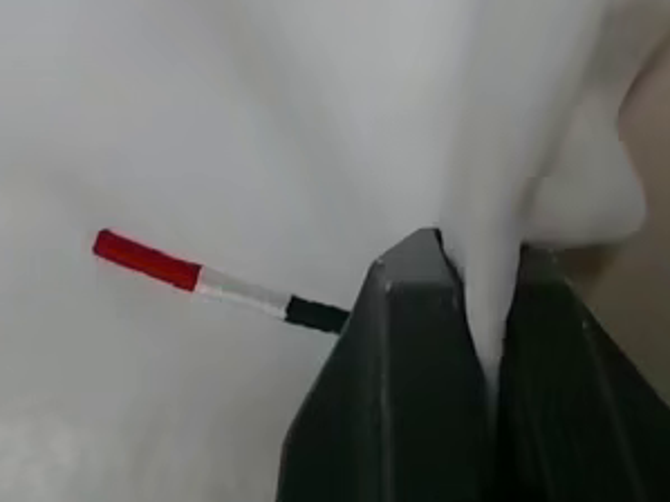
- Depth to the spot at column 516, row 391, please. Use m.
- Approximately 0.067 meters
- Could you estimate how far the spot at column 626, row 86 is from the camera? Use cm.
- Approximately 10.2 centimeters
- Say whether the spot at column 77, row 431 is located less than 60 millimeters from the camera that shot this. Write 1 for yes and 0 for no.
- 0
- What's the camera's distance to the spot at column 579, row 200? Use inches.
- Approximately 3.8 inches
